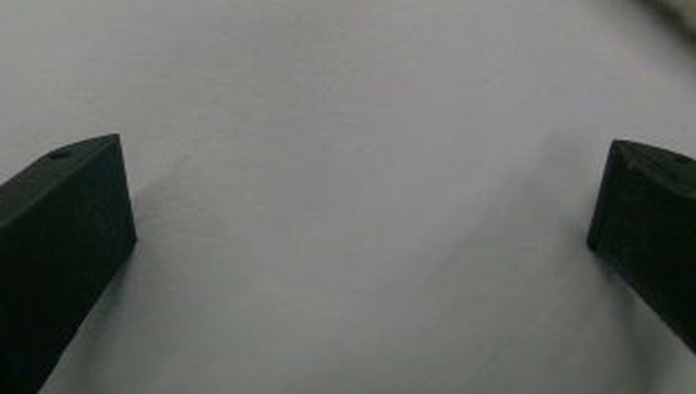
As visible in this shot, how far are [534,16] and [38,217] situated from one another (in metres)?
0.119

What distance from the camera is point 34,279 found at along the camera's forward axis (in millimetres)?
63

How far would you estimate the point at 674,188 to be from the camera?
7.1 cm

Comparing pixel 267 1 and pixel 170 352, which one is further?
pixel 267 1

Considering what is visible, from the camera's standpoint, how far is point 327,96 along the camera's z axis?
0.111 meters

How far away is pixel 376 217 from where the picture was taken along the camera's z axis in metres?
0.102

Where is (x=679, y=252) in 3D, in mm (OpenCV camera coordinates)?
(48, 8, 71)

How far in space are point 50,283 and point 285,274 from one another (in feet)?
0.138

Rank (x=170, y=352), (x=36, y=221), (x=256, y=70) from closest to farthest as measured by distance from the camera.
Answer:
(x=36, y=221)
(x=170, y=352)
(x=256, y=70)

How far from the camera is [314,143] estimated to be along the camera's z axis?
107 mm

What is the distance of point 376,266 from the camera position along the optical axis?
0.098 m

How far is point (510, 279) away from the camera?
9.9 cm

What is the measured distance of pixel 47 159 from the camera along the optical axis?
75mm

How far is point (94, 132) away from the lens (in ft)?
0.345

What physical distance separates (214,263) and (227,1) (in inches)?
2.66

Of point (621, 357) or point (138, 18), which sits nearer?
point (621, 357)

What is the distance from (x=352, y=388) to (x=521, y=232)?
4.7cm

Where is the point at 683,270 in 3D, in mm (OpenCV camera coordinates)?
(48, 10, 71)

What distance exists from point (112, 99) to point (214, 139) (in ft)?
0.087

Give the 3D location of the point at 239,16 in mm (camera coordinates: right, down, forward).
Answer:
(-27, -45, 118)

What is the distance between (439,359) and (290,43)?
7.8 centimetres

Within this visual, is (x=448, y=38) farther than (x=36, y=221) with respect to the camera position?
Yes

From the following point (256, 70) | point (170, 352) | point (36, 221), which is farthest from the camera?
point (256, 70)
